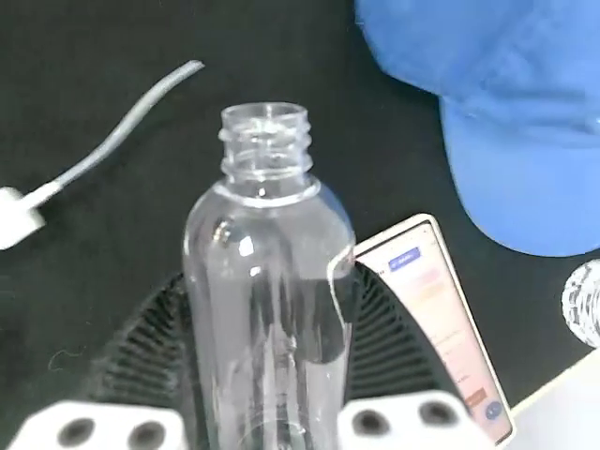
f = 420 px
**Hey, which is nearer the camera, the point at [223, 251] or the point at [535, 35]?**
point at [223, 251]

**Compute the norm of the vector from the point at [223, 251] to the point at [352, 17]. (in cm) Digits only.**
20.4

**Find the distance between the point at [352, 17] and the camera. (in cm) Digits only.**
25.9

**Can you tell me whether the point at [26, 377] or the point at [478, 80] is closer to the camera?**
point at [26, 377]

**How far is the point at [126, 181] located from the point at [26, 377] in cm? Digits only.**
10.6

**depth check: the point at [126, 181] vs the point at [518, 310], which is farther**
point at [518, 310]

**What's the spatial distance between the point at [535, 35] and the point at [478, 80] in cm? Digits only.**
3.7

